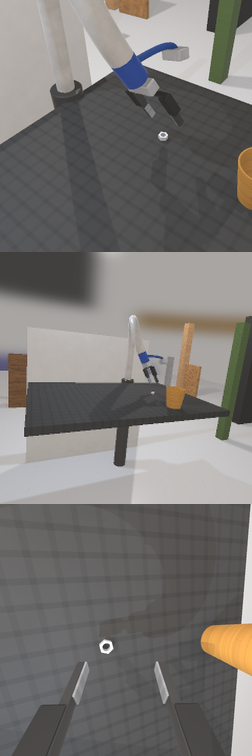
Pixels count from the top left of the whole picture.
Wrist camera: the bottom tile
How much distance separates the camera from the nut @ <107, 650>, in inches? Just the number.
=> 6.8
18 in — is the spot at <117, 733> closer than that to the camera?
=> Yes.
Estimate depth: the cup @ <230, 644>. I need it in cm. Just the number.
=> 17.5
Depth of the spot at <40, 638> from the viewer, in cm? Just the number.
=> 15.1
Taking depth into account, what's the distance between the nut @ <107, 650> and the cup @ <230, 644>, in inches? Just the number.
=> 7.8
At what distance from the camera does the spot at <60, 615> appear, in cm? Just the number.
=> 15.3
